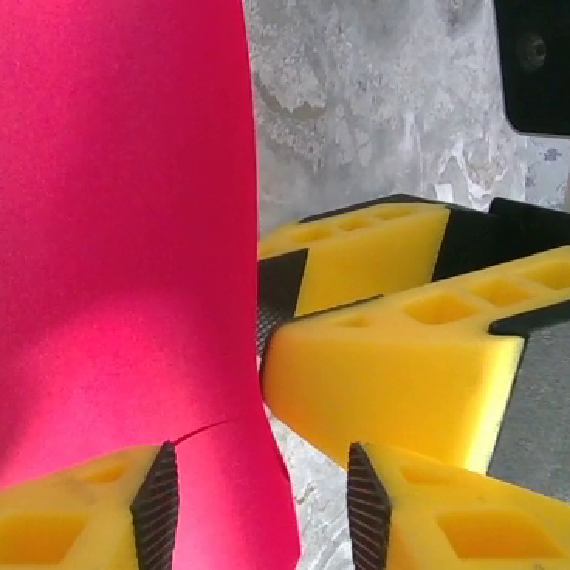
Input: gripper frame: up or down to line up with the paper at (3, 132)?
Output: up
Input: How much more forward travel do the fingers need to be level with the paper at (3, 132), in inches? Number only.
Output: 0.9
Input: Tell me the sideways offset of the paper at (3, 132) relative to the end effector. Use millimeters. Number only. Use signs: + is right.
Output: -40
